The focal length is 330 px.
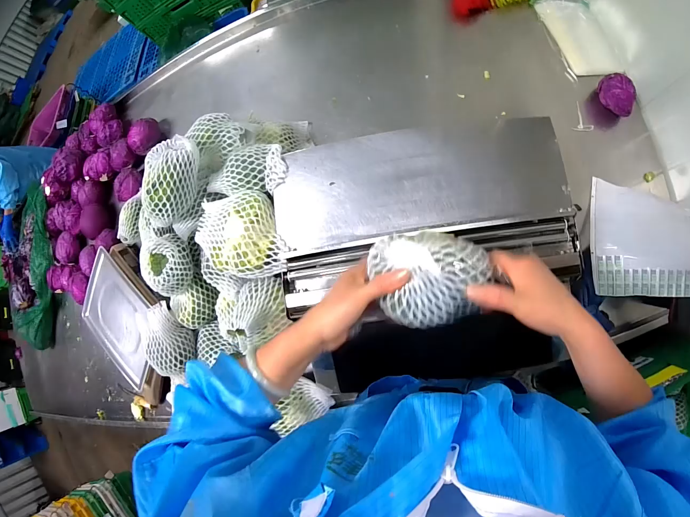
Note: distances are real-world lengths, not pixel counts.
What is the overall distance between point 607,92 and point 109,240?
1.320 meters

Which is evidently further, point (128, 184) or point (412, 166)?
point (128, 184)

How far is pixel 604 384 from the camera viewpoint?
0.819ft

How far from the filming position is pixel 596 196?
55.5cm

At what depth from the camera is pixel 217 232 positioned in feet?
1.793

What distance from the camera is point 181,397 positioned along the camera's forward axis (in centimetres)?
32.9

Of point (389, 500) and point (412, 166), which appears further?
point (412, 166)

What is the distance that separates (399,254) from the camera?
0.322 meters

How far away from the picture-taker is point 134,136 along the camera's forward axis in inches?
28.82

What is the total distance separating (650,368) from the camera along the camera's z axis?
42.2 cm

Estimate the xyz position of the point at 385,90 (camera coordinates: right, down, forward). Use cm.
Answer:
(7.9, -38.9, 68.3)

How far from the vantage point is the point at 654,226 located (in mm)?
445

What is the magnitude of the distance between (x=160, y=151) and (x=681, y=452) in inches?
33.28

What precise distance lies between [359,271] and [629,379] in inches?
13.31

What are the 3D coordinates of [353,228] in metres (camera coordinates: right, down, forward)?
(0.013, -0.047, 0.512)

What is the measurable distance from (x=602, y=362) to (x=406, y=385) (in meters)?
0.303

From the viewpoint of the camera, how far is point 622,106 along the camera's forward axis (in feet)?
1.600

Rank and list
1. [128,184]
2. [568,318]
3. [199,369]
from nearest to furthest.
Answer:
[568,318]
[199,369]
[128,184]

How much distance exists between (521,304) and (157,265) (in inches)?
24.25

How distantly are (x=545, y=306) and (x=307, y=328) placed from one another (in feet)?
0.800

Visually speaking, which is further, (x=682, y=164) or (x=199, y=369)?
(x=682, y=164)

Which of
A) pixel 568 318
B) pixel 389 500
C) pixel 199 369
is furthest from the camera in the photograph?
pixel 199 369

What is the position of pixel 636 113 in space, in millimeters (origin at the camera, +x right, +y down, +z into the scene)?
(724, -403, 533)
